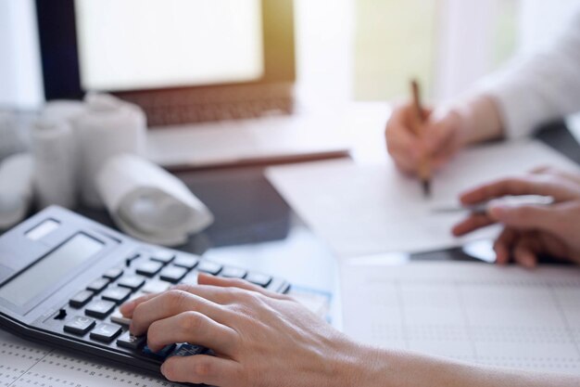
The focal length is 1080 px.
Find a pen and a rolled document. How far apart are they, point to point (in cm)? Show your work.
Pen: at (498, 200), depth ≈ 87.6 cm
Rolled document: at (150, 201), depth ≈ 81.9 cm
Gap in the image plane ≈ 27.3 cm
Depth gap = 87.6 - 81.9 = 5.7 cm
Total distance = √(gap in the image plane² + depth gap²) = √(27.3² + 5.7²) = 27.9 cm
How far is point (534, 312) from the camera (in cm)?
73.1
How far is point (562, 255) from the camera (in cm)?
79.6
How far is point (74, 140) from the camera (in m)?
0.851
